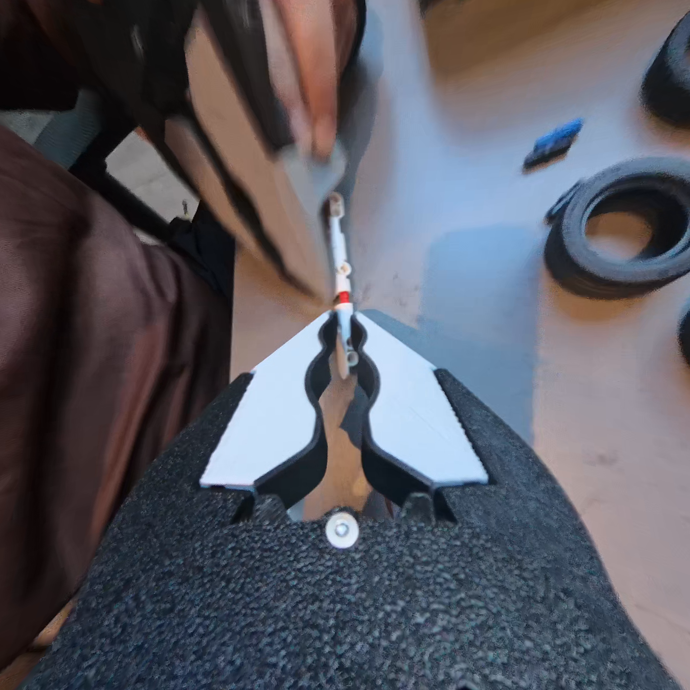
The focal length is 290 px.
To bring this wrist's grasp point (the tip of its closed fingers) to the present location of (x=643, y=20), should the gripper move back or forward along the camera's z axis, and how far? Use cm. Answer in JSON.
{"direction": "back", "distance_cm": 3.6}

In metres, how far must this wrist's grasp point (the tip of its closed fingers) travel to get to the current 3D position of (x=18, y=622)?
0.267

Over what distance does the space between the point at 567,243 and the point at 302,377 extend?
102 mm

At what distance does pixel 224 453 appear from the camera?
0.069 metres

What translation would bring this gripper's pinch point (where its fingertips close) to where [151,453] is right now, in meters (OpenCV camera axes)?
(-0.151, 0.099, 0.074)

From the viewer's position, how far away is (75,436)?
0.193 m

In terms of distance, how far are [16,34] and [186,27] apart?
26.4 centimetres

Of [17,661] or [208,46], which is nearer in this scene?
[208,46]

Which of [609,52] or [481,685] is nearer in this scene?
[481,685]

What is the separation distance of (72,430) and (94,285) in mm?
106

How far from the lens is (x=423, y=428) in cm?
7.6

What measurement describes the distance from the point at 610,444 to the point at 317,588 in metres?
0.121

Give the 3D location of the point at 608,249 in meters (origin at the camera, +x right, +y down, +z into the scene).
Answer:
(0.104, -0.038, 0.114)

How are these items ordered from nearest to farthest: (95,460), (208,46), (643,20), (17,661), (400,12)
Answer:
1. (208,46)
2. (643,20)
3. (400,12)
4. (95,460)
5. (17,661)

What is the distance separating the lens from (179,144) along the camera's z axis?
0.128 metres

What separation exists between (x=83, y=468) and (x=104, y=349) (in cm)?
8.2

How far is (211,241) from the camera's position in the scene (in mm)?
333

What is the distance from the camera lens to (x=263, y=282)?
0.181 meters

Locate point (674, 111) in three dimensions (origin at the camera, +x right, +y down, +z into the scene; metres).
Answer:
(0.120, -0.085, 0.106)

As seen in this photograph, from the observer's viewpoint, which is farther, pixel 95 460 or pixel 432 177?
pixel 95 460

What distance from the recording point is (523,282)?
125 mm

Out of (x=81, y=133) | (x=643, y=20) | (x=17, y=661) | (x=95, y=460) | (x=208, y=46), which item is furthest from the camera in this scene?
(x=81, y=133)

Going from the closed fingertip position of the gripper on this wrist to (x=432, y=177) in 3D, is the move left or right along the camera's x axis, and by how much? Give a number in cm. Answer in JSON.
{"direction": "right", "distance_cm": 4.4}

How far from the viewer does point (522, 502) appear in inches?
2.37

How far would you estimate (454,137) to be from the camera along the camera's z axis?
0.143 metres

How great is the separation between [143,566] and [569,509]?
8.2 cm

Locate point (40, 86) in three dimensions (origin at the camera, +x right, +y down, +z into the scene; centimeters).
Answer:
(-25.9, -22.0, 24.7)
